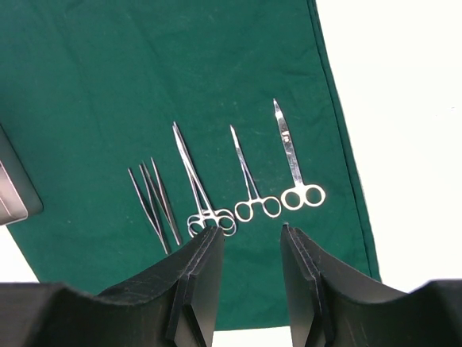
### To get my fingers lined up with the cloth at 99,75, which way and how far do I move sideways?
Left: 19.8cm.

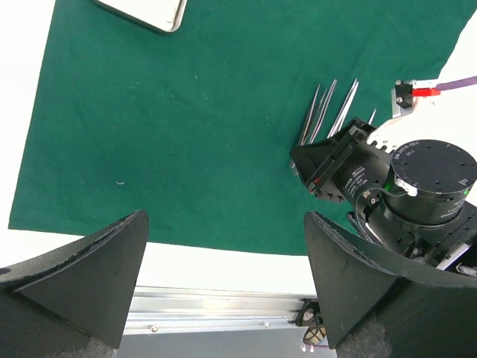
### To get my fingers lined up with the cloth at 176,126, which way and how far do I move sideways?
Left: 7.3cm.

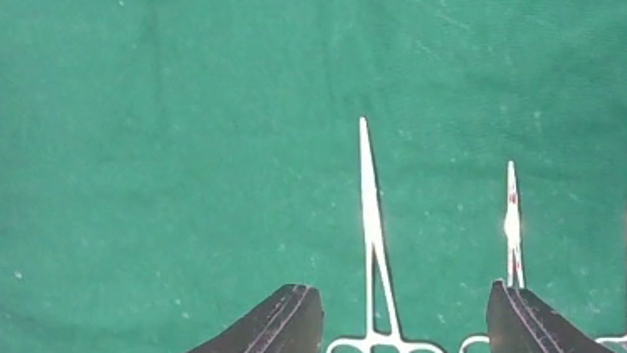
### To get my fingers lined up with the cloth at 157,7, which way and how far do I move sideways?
Left: 12.6cm.

